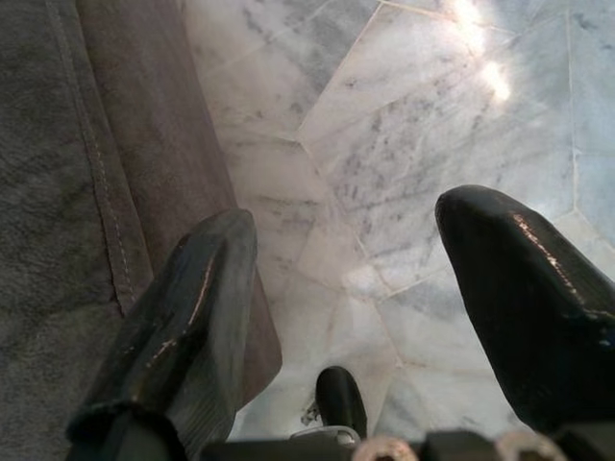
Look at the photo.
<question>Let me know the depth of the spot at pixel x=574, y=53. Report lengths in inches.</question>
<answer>26.1</answer>
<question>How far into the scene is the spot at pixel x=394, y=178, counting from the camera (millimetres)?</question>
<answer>686</answer>
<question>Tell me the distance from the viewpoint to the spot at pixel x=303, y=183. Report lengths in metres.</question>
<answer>0.724</answer>
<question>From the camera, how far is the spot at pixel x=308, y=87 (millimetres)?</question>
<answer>759</answer>
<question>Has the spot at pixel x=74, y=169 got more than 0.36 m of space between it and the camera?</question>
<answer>No</answer>
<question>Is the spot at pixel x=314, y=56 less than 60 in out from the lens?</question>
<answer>Yes</answer>
